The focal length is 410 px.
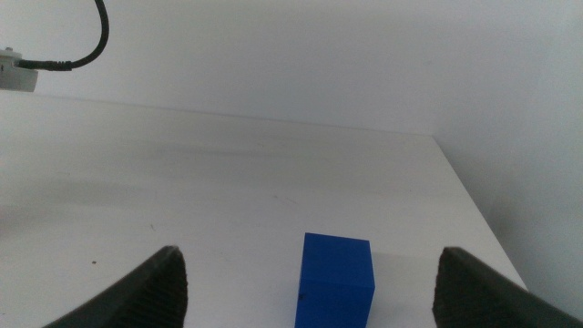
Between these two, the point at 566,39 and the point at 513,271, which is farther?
the point at 566,39

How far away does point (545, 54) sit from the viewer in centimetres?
58.8

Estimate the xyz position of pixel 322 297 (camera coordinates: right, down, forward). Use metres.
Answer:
(0.024, 0.085, 0.268)

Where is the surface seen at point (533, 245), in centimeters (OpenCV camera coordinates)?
(35.6, 11.4, 59.3)

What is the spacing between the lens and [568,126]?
1.771 feet

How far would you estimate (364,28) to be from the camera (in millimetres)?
584

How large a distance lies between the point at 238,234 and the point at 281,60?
12.61 inches

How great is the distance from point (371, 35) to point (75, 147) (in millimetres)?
422

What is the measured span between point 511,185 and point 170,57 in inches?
22.35

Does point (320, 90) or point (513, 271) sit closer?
point (513, 271)

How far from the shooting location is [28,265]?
0.32 m

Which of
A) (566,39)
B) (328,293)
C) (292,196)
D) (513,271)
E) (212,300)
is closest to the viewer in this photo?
(328,293)

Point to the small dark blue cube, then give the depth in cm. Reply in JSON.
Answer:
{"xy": [337, 279], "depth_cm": 26.5}

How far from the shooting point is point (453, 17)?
0.57 m

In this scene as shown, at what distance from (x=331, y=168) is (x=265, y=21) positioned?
0.23 m

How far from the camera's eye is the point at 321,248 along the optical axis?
0.29 m

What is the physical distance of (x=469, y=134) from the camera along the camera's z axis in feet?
2.13

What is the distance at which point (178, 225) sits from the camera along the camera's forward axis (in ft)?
1.27
